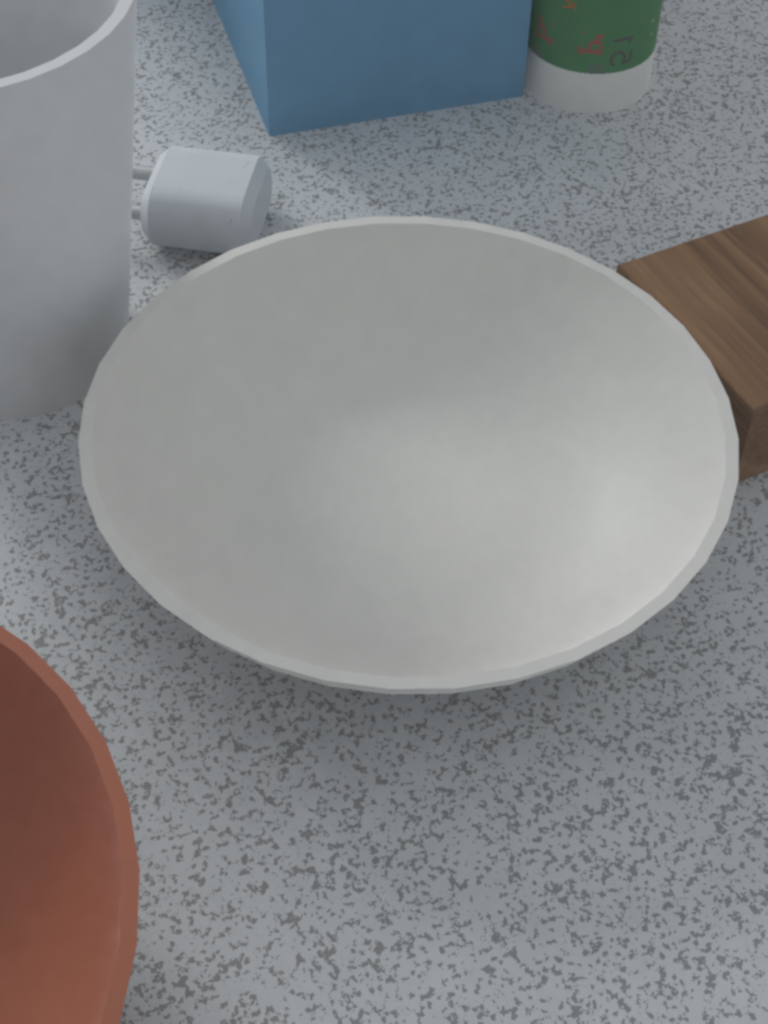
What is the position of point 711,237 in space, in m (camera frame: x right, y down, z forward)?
(0.090, -0.076, 0.438)

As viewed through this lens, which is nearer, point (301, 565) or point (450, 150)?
point (301, 565)

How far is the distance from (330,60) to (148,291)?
3.95 inches

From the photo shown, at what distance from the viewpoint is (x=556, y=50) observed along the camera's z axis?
51.2 cm

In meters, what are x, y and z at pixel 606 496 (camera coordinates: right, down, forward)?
(0.056, -0.004, 0.400)

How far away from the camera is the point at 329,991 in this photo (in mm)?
320

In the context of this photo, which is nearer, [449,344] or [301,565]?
[301,565]

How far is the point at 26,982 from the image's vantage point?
0.307m

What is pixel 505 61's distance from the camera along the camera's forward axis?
20.40 inches

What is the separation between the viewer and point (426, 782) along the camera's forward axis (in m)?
0.353

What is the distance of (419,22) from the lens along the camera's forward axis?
1.634 feet

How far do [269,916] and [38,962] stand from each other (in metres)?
0.049

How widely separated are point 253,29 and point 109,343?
0.441 ft

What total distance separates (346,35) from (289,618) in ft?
0.692

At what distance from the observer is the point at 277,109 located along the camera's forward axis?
50.6 cm

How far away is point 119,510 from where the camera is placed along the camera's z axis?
1.211ft
